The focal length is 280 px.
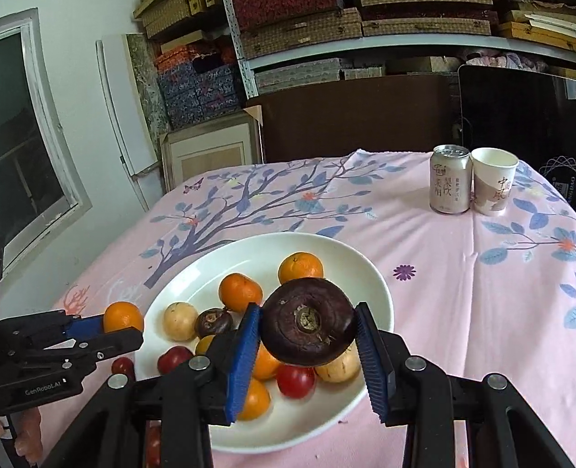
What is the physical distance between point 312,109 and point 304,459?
120.8cm

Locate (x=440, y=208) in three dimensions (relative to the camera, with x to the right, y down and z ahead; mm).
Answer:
(222, -38, 369)

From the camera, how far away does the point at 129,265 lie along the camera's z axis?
1.469 ft

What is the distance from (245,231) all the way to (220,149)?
99.9 centimetres

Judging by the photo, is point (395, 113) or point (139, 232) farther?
point (395, 113)

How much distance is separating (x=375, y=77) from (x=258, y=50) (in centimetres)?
53.2

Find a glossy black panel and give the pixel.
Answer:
[550,129]

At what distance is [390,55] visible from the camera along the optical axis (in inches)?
40.17

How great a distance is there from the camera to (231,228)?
0.468 meters

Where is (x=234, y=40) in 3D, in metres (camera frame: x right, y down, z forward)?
(-0.266, -0.901, 1.072)

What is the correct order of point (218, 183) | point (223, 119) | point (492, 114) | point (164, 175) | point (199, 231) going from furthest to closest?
point (164, 175) > point (223, 119) > point (492, 114) > point (218, 183) > point (199, 231)

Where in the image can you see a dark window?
[1,133]

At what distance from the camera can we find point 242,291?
0.272m

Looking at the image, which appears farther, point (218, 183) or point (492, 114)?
point (492, 114)

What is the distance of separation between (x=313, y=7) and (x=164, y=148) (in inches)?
42.91

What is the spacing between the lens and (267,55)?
107.9cm

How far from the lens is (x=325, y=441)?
168mm

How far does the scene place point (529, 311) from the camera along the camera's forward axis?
0.615ft

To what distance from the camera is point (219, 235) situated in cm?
45.5
